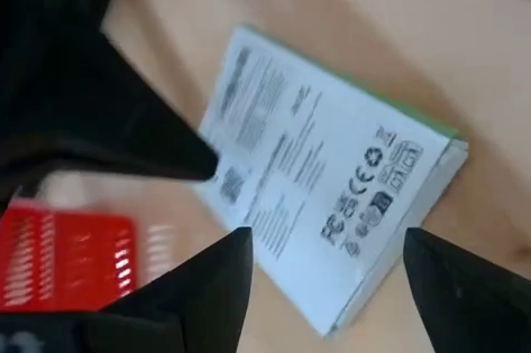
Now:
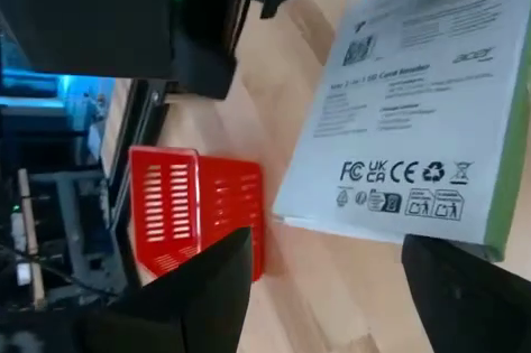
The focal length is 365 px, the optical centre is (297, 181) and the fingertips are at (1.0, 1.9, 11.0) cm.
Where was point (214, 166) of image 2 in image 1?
[86, 221]
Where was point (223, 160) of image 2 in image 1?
[97, 216]
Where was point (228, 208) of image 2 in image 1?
[94, 266]
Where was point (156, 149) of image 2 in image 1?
[31, 203]
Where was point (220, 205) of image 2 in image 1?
[84, 263]
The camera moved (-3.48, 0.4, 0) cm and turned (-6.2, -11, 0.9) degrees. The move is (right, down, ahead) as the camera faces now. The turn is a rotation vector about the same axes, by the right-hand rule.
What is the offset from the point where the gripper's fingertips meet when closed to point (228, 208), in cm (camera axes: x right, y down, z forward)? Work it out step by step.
In image 1: (94, 266)
Lens distortion: small
Corrected for the turn = (94, 266) rotated by (6.2, 11, -0.9) degrees = (181, 222)
Disparity in x = 181 - 228 = -47 px
Pixels from centre = 181 - 297 = -116 px
Depth = (focal length * move right - pixels from centre * move ahead) / disparity = (365 * (-3.48) - (-116) * 0) / (-47) = (-1270.2 - 0) / (-47) = -1270.2 / (-47) = 27.0 cm
Right of the camera = (x - centre x) * depth / focal length = (228 - 297) * 27.0 / 365 = -5.1 cm
Down from the camera = (y - centre y) * depth / focal length = (208 - 181) * 27.0 / 365 = 2.0 cm
Offset = (right, down, depth) - fingertips = (-5.1, 2.0, 27.0) - (1.0, 1.9, 11.0) = (-6.1, 0.1, 16.0) cm
Would the fingertips close on that exact spot? no
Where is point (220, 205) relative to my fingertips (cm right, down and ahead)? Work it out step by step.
In image 1: (84, 263)
Lens distortion: small
Corrected for the turn = (84, 263) rotated by (6.2, 11, -0.9) degrees = (173, 220)
Disparity in x = 173 - 220 = -47 px
Pixels from centre = 173 - 297 = -124 px
Depth = (focal length * move right - pixels from centre * move ahead) / disparity = (365 * (-3.48) - (-124) * 0) / (-47) = (-1270.2 - 0) / (-47) = -1270.2 / (-47) = 27.0 cm
Right of the camera = (x - centre x) * depth / focal length = (220 - 297) * 27.0 / 365 = -5.7 cm
Down from the camera = (y - centre y) * depth / focal length = (205 - 181) * 27.0 / 365 = 1.8 cm
Offset = (right, down, depth) - fingertips = (-5.7, 1.8, 27.0) - (1.0, 1.9, 11.0) = (-6.7, -0.1, 16.0) cm
Would the fingertips close on that exact spot? no
